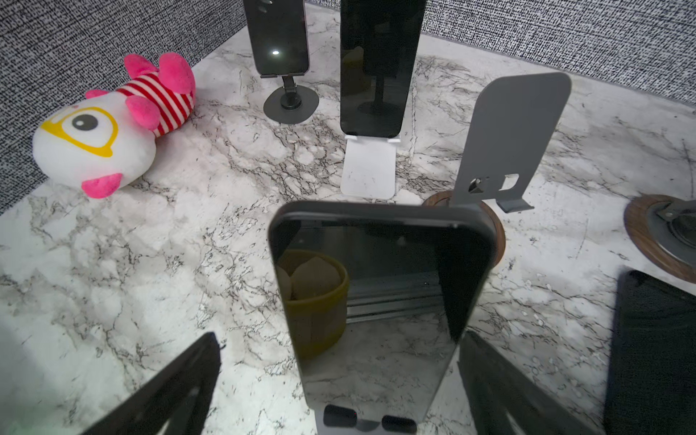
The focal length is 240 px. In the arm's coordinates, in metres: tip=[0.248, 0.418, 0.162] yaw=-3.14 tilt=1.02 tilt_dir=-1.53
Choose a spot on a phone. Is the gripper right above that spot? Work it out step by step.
Phone: at (380, 301)
Going straight down, the gripper lands at: (336, 349)
Gap right in the image ≈ 0.017 m
Gap up in the image ≈ 0.013 m
Image right, in the arm's axes = (cos(yaw), sin(yaw)) = (cos(-3.14), sin(-3.14)) = (-1.000, -0.002)
Image up, in the arm's axes = (-sin(yaw), cos(yaw)) = (0.002, -1.000)
Move = gap right × image right + gap up × image up = 0.017 × (-1.000, -0.002) + 0.013 × (0.002, -1.000) = (-0.017, -0.013) m
Goal = tip + move = (0.248, 0.418) + (-0.017, -0.013) = (0.231, 0.405) m
Distance to move = √((-0.017)² + (-0.013)²) = 0.021 m
Lined up (within 0.02 m)? 0.021 ≥ 0.02, so no
